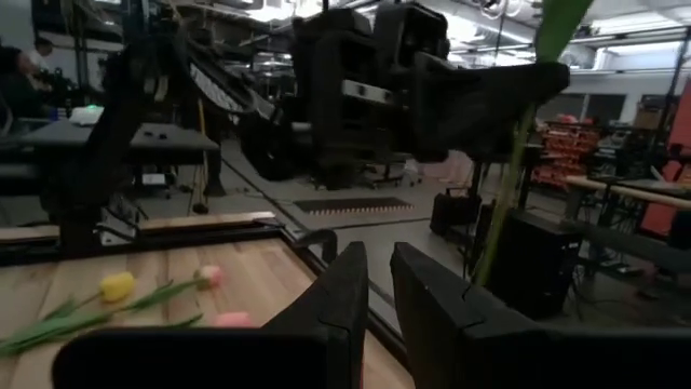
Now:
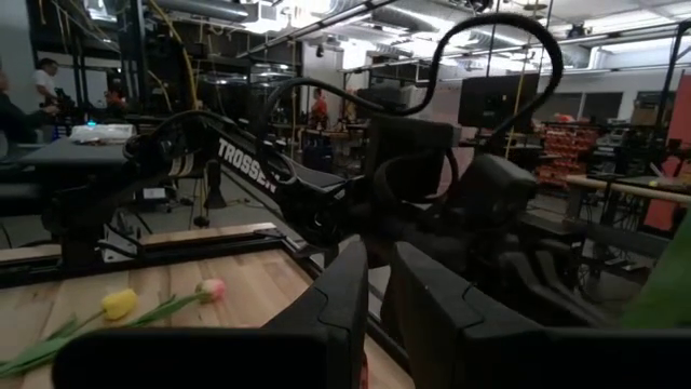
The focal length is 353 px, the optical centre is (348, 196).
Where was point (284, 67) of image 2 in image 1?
[288, 57]
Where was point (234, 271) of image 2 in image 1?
[233, 258]
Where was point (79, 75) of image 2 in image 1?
[80, 57]
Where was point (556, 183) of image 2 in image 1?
[556, 183]
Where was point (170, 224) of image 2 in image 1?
[168, 210]
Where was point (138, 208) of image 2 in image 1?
[137, 193]
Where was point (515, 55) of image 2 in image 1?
[521, 53]
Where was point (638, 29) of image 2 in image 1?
[645, 31]
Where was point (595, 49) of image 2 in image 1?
[601, 50]
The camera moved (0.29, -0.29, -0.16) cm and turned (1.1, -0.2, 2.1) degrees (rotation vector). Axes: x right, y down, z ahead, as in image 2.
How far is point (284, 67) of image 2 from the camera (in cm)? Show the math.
Same point in image 1: (288, 57)
Lens distortion: small
Corrected for the turn = (288, 57) rotated by (-1.1, 0.2, -2.1) degrees = (285, 67)
Disparity in x = 285 - 284 = 1 px, too small to triangulate
Estimated depth ≈ 547.8 cm
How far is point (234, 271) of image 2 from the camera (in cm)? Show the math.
Same point in image 1: (233, 258)
Lens distortion: small
Corrected for the turn = (233, 258) rotated by (-1.1, 0.2, -2.1) degrees = (236, 269)
Disparity in x = 236 - 234 = 2 px, too small to triangulate
Estimated depth ≈ 65.5 cm
